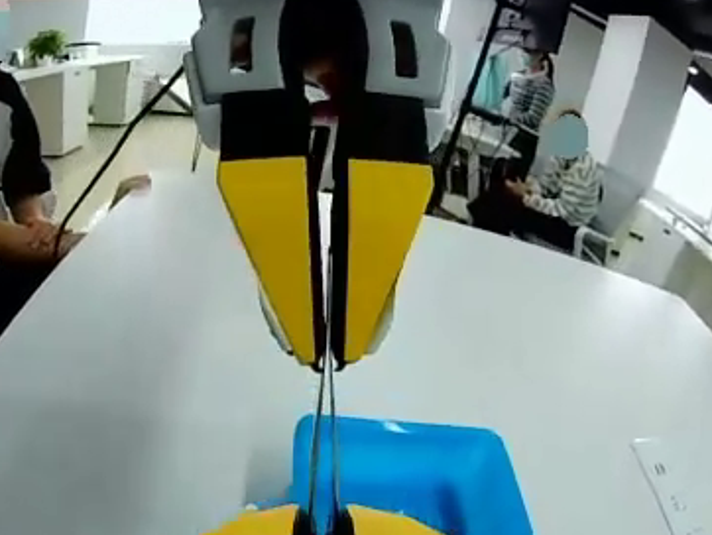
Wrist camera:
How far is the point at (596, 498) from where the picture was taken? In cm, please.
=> Around 25.2 cm.
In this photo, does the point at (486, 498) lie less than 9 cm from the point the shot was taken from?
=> No.
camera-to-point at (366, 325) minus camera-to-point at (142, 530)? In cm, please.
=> Around -7.2 cm.
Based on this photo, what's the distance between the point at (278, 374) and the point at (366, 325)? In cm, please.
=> Around 22.0 cm.
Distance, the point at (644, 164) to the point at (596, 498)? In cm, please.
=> Around 438.2 cm.
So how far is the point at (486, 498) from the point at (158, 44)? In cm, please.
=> Around 457.0 cm.
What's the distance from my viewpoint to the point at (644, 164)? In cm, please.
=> Around 341.2 cm.
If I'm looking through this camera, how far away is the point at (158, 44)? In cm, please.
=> Around 346.6 cm.
